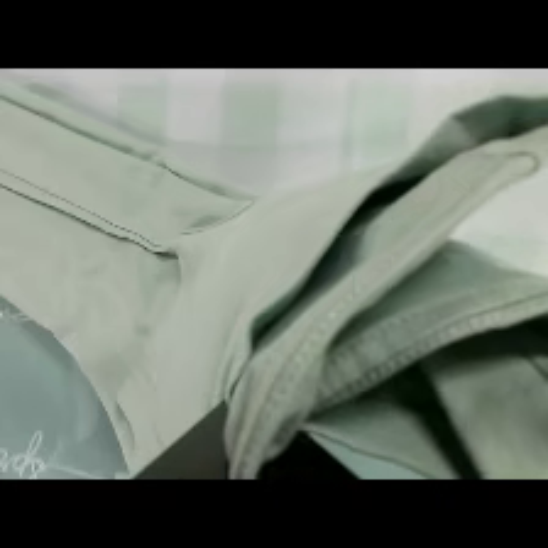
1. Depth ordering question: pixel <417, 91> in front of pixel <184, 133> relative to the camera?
Yes.
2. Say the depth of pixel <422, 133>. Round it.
About 31 centimetres.
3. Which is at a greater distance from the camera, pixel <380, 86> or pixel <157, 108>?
Pixel <157, 108>.
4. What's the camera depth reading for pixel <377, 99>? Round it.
About 31 centimetres.
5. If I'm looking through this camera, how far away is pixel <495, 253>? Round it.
About 31 centimetres.
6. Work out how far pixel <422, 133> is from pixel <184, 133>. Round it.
About 15 centimetres.
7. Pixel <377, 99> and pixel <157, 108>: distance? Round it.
About 14 centimetres.
